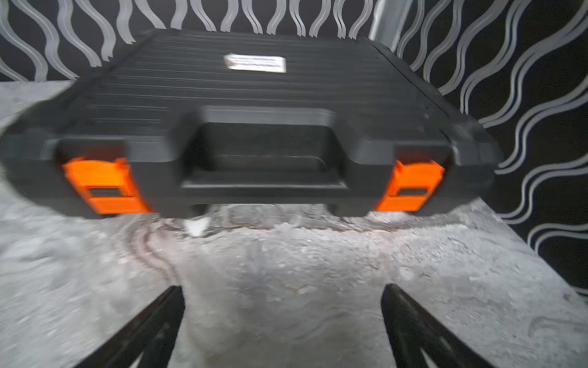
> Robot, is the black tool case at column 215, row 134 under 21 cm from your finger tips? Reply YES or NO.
YES.
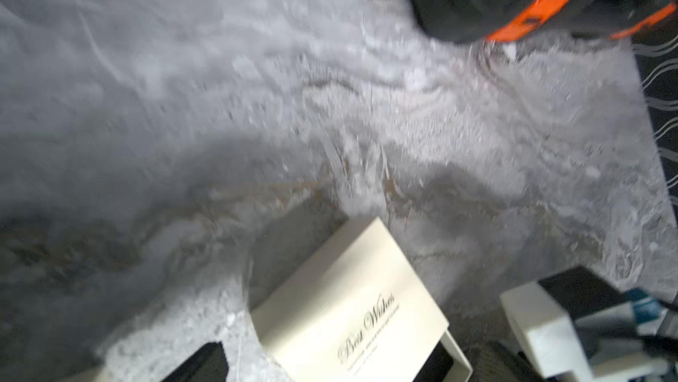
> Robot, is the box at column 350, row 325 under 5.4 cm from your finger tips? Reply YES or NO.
YES.
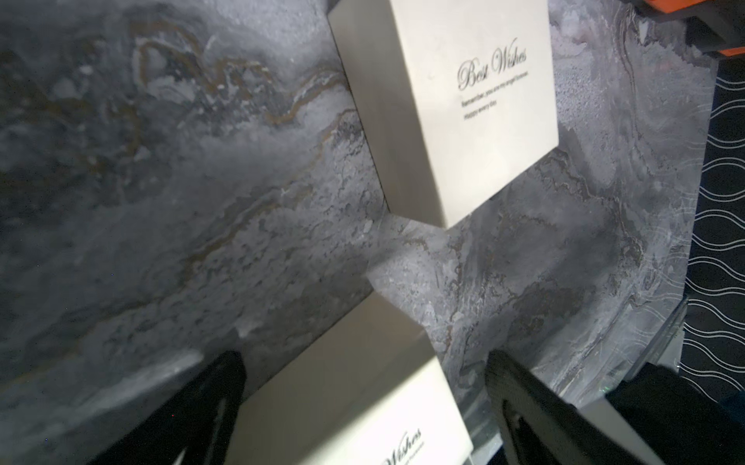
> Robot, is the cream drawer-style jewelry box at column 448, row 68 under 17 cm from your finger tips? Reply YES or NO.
YES.
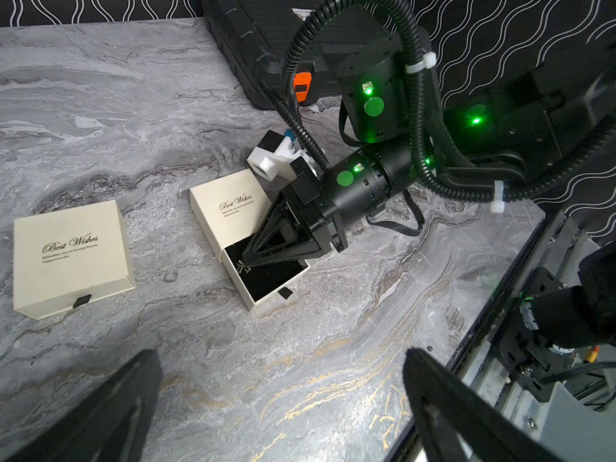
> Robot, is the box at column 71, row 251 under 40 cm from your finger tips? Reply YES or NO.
YES.
